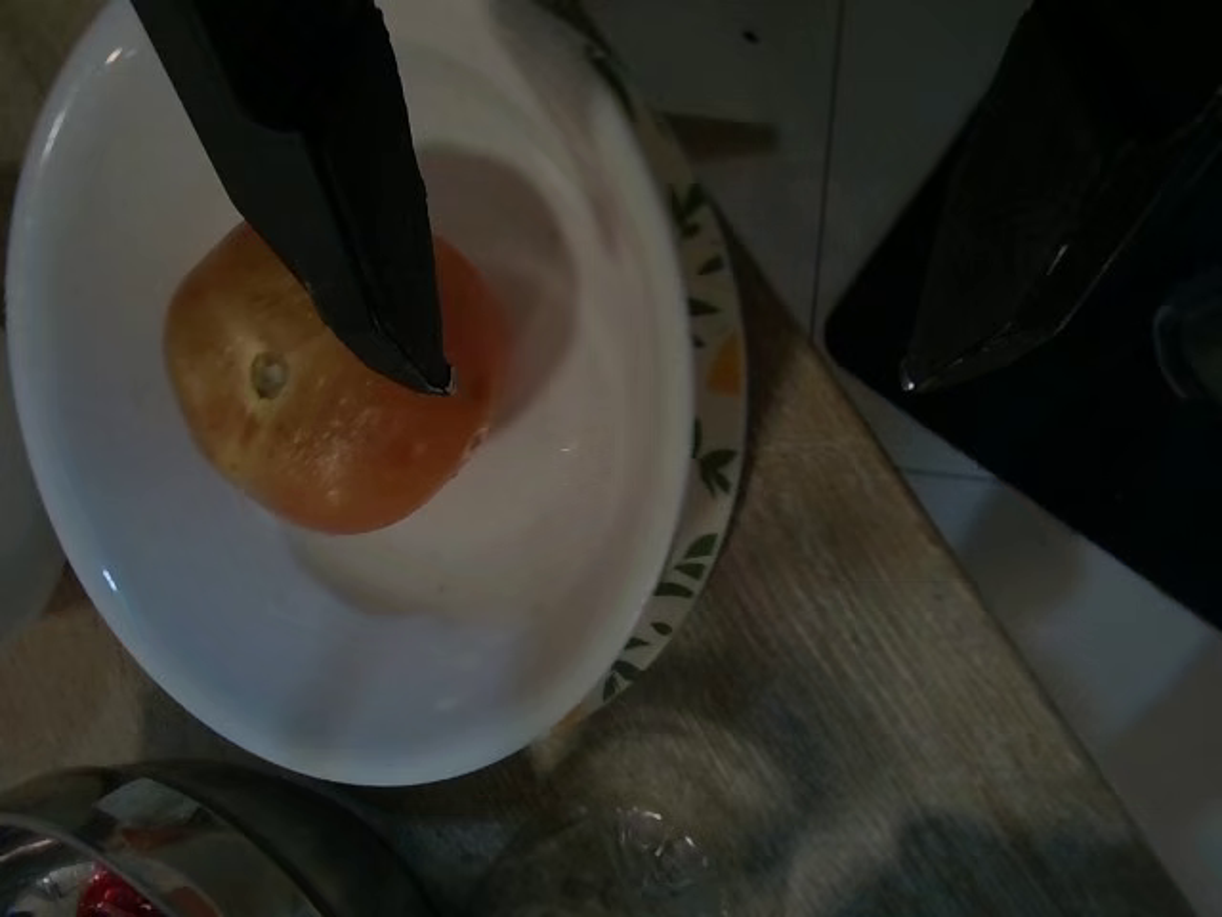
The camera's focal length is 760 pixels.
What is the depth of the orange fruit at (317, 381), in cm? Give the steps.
Actual span ≈ 7.0 cm
Edge pixels: (169, 371), (504, 394)
Span in the image = √((504 − 169)² + (394 − 371)²) = 336 px
Depth = focal length × actual span / span in the image = 760 × 7.0 / 336 = 15.8 cm
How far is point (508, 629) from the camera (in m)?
0.174
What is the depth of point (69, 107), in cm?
15.2
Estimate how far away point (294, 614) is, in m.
0.187
